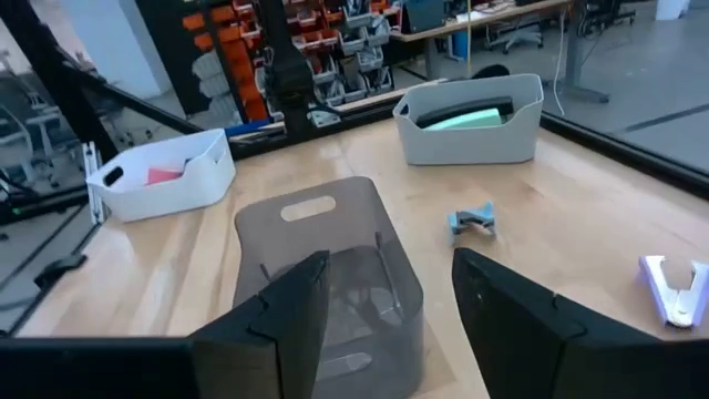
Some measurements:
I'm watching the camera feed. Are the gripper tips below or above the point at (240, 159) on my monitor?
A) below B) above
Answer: A
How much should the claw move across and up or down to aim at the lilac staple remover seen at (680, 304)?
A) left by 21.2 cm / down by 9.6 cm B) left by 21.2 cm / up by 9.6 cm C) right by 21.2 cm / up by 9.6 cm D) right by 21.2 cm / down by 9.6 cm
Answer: D
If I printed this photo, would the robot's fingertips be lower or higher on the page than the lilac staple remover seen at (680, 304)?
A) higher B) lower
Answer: A
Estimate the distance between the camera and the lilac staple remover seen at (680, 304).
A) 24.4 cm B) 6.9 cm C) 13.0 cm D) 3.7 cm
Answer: A
